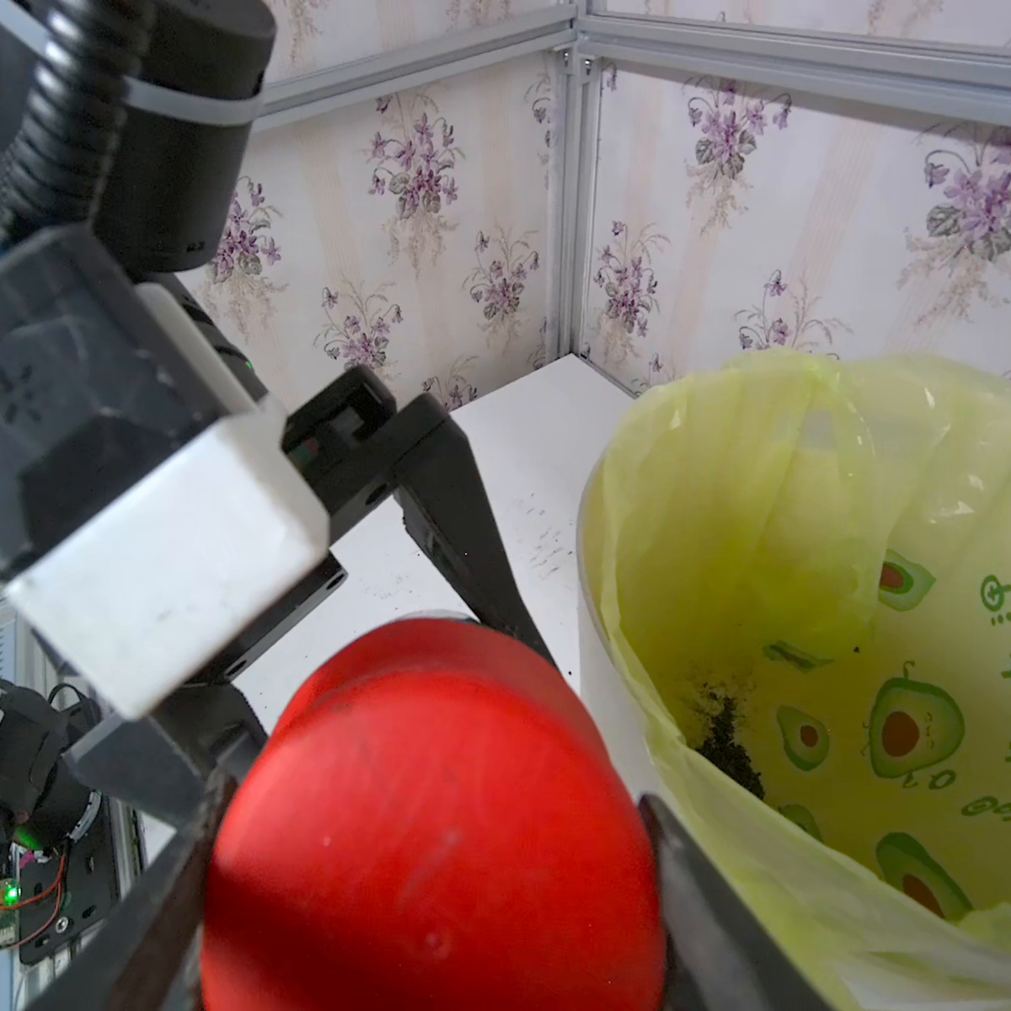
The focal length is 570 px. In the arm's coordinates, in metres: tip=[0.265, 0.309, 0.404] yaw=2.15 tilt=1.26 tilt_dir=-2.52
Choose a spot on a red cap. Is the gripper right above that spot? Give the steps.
Red cap: pixel (435, 869)
Spot straight below the gripper: (442, 826)
Gap right in the picture ≈ 0.002 m
Gap up in the picture ≈ -0.013 m
Picture right, in the arm's axes = (cos(yaw), sin(yaw)) = (cos(2.15), sin(2.15)) = (-0.547, 0.837)
Picture up, in the arm's axes = (-sin(yaw), cos(yaw)) = (-0.837, -0.547)
Move = gap right · picture right + gap up · picture up = 0.002 · (-0.547, 0.837) + (-0.013) · (-0.837, -0.547) = (0.010, 0.009) m
Target = tip + move = (0.265, 0.309) + (0.010, 0.009) = (0.275, 0.318) m
Distance to move = √(0.010² + 0.009²) = 0.013 m
Lined up (within 0.02 m)? 0.013 < 0.02, so yes
